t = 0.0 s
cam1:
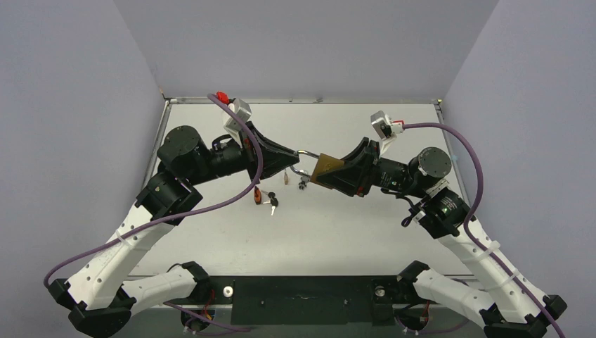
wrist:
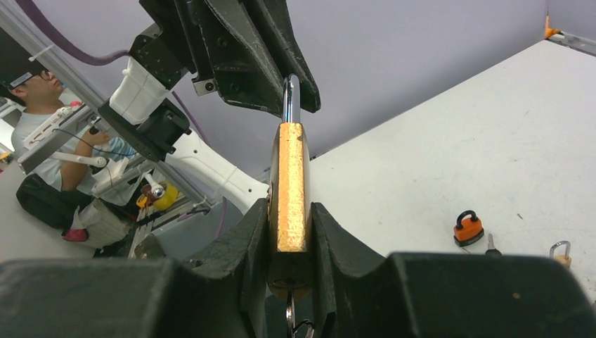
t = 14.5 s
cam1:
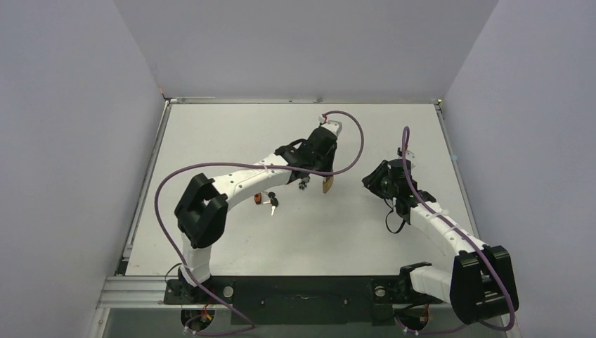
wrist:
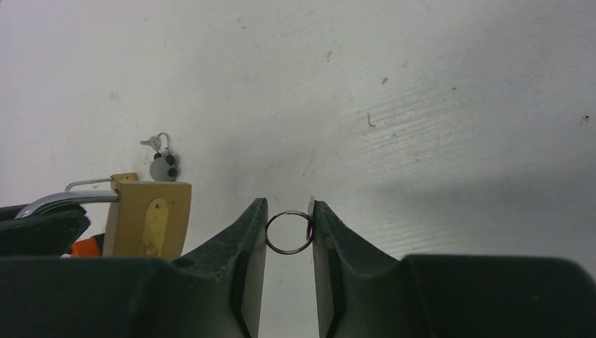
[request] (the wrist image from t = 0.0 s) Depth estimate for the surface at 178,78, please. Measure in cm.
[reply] It's 33.7 cm away.
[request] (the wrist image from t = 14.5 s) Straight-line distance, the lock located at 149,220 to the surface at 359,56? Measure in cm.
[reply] Best guess: 18.1 cm.
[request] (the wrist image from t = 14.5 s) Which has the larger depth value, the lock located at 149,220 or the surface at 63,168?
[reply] The surface at 63,168 is further away.
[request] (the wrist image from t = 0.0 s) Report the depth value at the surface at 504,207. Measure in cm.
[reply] About 51.7 cm.
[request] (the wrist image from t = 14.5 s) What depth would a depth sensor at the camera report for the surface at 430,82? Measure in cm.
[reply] It's roughly 19.0 cm from the lens.
